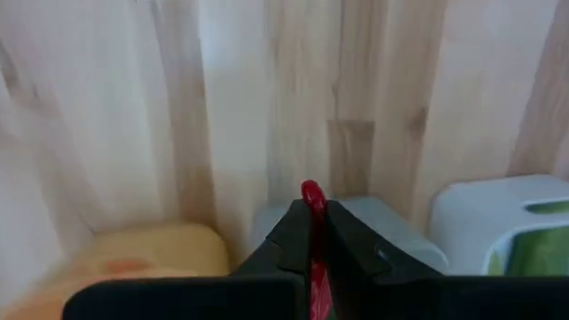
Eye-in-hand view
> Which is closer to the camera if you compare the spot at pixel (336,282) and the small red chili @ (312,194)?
spot at pixel (336,282)
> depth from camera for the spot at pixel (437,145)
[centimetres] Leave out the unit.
25.3
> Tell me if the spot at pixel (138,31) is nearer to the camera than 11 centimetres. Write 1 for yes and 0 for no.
0
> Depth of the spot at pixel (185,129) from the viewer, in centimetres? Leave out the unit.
22.8
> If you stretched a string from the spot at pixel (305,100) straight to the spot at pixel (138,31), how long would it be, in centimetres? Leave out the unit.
12.4
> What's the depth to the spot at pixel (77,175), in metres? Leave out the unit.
0.233
